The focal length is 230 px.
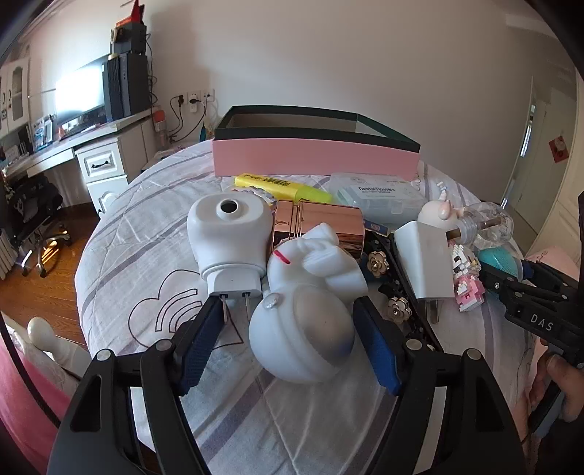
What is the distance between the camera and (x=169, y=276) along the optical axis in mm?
132

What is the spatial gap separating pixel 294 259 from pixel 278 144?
0.187 metres

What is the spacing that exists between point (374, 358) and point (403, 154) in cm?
28.1

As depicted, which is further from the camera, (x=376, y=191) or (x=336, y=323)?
(x=376, y=191)

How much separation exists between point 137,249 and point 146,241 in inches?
0.43

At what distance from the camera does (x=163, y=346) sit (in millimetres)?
68

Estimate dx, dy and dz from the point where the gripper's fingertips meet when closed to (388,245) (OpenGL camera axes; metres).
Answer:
(0.066, 0.031, -0.005)

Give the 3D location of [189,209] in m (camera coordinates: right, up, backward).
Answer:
(-0.090, 0.029, -0.194)

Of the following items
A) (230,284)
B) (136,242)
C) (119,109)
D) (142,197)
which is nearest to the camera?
(230,284)

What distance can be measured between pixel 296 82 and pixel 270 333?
148.6 cm

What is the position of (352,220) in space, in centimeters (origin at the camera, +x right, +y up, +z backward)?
(3.8, 1.2, -12.6)

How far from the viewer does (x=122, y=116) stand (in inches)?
31.99

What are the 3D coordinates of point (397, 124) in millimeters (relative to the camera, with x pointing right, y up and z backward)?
(844, 880, -1394)

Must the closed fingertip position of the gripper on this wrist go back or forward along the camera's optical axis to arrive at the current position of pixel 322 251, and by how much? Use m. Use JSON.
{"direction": "back", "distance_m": 0.031}

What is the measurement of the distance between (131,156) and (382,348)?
4.005ft

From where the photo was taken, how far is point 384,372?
0.067 m

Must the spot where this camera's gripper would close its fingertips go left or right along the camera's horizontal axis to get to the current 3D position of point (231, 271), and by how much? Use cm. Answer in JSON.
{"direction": "left", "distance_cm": 2.6}

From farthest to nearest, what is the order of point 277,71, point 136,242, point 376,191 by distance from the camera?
point 277,71
point 376,191
point 136,242

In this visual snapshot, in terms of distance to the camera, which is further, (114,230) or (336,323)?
(114,230)

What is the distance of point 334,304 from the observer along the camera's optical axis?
89 millimetres

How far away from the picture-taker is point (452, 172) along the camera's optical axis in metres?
1.710

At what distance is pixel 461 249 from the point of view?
0.418 ft

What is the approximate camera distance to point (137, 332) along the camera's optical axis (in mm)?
99

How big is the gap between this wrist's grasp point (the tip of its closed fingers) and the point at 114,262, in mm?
134

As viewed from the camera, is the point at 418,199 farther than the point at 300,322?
Yes

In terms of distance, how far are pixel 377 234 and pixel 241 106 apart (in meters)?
0.403

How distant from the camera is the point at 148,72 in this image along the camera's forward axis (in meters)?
0.899
